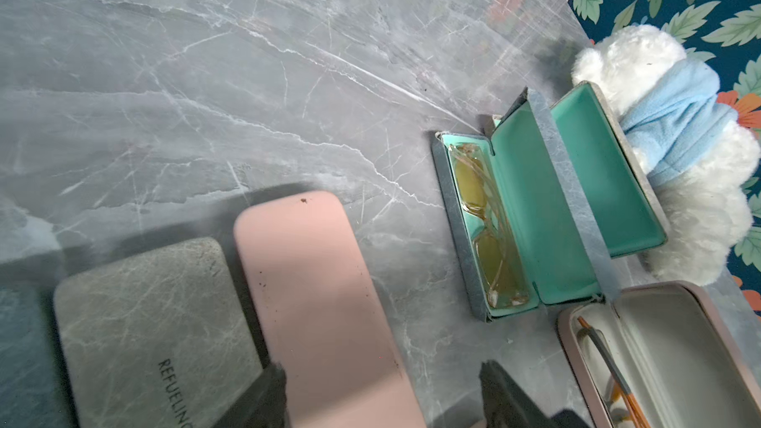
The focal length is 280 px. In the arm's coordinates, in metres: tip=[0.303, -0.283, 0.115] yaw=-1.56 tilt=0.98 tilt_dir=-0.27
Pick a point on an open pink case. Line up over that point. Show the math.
Open pink case: pixel (697, 354)
Going straight down, the gripper lands at: (344, 368)
Offset right in the image: about 0.285 m
Offset up in the image: about 0.006 m
Image right, in the arm's axes = (cos(yaw), sin(yaw)) = (cos(-1.56), sin(-1.56)) = (0.011, -1.000)
Image up, in the arm's axes = (-sin(yaw), cos(yaw)) = (1.000, 0.011)
Move = offset right * image right + offset up * image up = 0.285 * (0.011, -1.000) + 0.006 * (1.000, 0.011) = (0.009, -0.285) m
Goal = tip + move = (0.303, -0.283) + (0.009, -0.285) = (0.312, -0.568) m
Length of the move = sqrt(0.009^2 + (-0.285)^2) = 0.285 m
Already lined up (within 0.02 m)? 0.285 >= 0.02, so no
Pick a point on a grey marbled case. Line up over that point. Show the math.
Grey marbled case: pixel (139, 337)
Going straight down, the gripper lands at: (344, 368)
Offset right in the image: about -0.095 m
Offset up in the image: about 0.013 m
Image right, in the arm's axes = (cos(yaw), sin(yaw)) = (cos(-1.56), sin(-1.56)) = (0.011, -1.000)
Image up, in the arm's axes = (-sin(yaw), cos(yaw)) = (1.000, 0.011)
Move = offset right * image right + offset up * image up = -0.095 * (0.011, -1.000) + 0.013 * (1.000, 0.011) = (0.012, 0.095) m
Goal = tip + move = (0.303, -0.283) + (0.012, 0.095) = (0.315, -0.188) m
Length of the move = sqrt(0.012^2 + 0.095^2) = 0.096 m
Already lined up (within 0.02 m)? 0.096 >= 0.02, so no
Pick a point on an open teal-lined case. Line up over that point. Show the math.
Open teal-lined case: pixel (544, 225)
Going straight down, the gripper lands at: (344, 368)
Offset right in the image: about 0.161 m
Offset up in the image: about 0.099 m
Image right, in the arm's axes = (cos(yaw), sin(yaw)) = (cos(-1.56), sin(-1.56)) = (0.011, -1.000)
Image up, in the arm's axes = (-sin(yaw), cos(yaw)) = (1.000, 0.011)
Move = offset right * image right + offset up * image up = 0.161 * (0.011, -1.000) + 0.099 * (1.000, 0.011) = (0.101, -0.160) m
Goal = tip + move = (0.303, -0.283) + (0.101, -0.160) = (0.404, -0.443) m
Length of the move = sqrt(0.101^2 + (-0.160)^2) = 0.189 m
Already lined up (within 0.02 m)? 0.189 >= 0.02, so no
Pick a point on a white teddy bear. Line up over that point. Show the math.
White teddy bear: pixel (697, 225)
Going straight down, the gripper lands at: (344, 368)
Offset right in the image: about 0.392 m
Offset up in the image: about 0.132 m
Image right, in the arm's axes = (cos(yaw), sin(yaw)) = (cos(-1.56), sin(-1.56)) = (0.011, -1.000)
Image up, in the arm's axes = (-sin(yaw), cos(yaw)) = (1.000, 0.011)
Move = offset right * image right + offset up * image up = 0.392 * (0.011, -1.000) + 0.132 * (1.000, 0.011) = (0.136, -0.391) m
Goal = tip + move = (0.303, -0.283) + (0.136, -0.391) = (0.439, -0.674) m
Length of the move = sqrt(0.136^2 + (-0.391)^2) = 0.414 m
Already lined up (within 0.02 m)? 0.414 >= 0.02, so no
